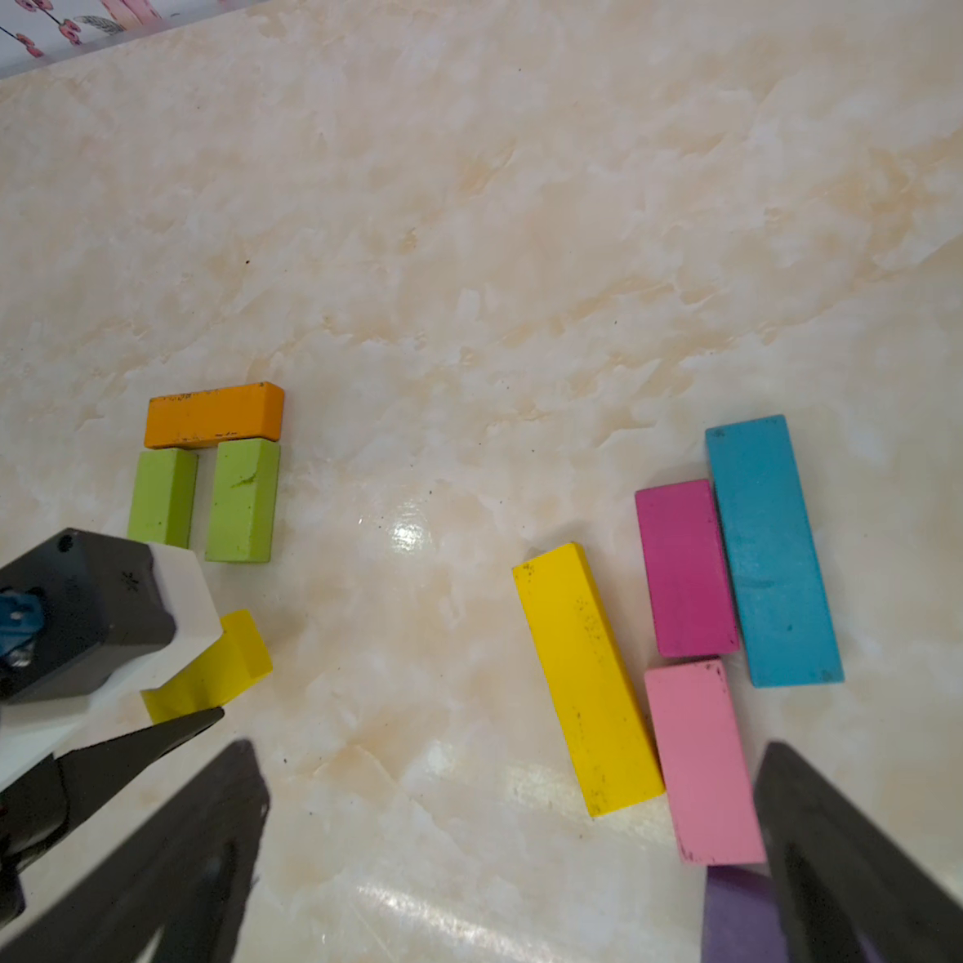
How wide does the hand have to open to take the pink block seen at [705, 759]?
a: 0.049 m
b: 0.017 m
c: 0.010 m
d: 0.029 m
Answer: d: 0.029 m
Tell me how far into the scene the purple block seen at [738, 926] sits, measured from the camera.
a: 0.182 m
b: 0.040 m
c: 0.110 m
d: 0.067 m
Answer: a: 0.182 m
Need depth of the long yellow block seen at [585, 679] from the camera.
a: 0.054 m
b: 0.214 m
c: 0.107 m
Answer: b: 0.214 m
What does the magenta block seen at [683, 570] measure across?
a: 0.030 m
b: 0.018 m
c: 0.011 m
Answer: a: 0.030 m
